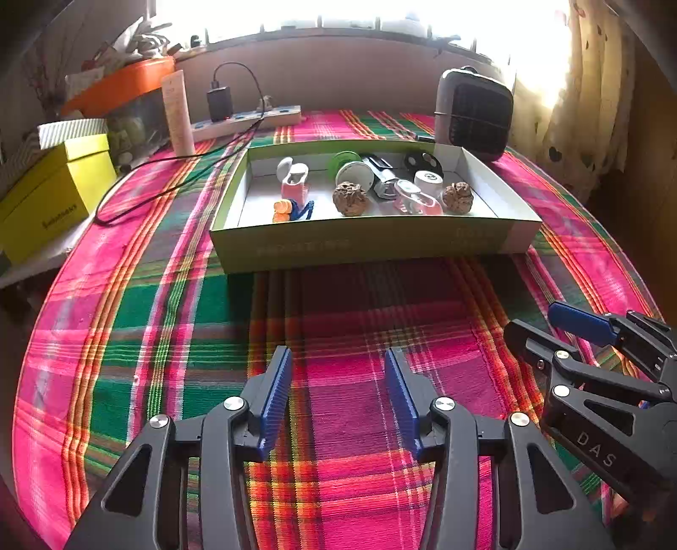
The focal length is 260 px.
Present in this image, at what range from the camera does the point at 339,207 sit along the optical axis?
0.618 ft

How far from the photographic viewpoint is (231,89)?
17.84 inches

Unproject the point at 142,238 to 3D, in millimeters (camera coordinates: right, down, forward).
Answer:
(-187, -47, 194)

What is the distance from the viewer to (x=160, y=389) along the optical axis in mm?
111

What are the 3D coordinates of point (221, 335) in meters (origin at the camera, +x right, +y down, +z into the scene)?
(-0.066, 0.027, 0.135)

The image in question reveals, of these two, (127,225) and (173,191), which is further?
(173,191)

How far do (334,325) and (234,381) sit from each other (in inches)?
2.42

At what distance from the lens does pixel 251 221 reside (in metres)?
0.198

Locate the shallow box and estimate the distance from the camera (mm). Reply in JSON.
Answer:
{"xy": [372, 248], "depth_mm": 160}

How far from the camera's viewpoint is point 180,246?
7.25 inches

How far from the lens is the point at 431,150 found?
0.820 feet

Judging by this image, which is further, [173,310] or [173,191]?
[173,191]

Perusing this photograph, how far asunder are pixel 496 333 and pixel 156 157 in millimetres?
566

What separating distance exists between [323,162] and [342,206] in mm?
97

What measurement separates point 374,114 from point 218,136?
328 millimetres

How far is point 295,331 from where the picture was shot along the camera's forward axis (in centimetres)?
13.8

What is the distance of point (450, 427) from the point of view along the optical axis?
63 millimetres

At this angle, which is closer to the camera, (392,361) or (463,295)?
(392,361)
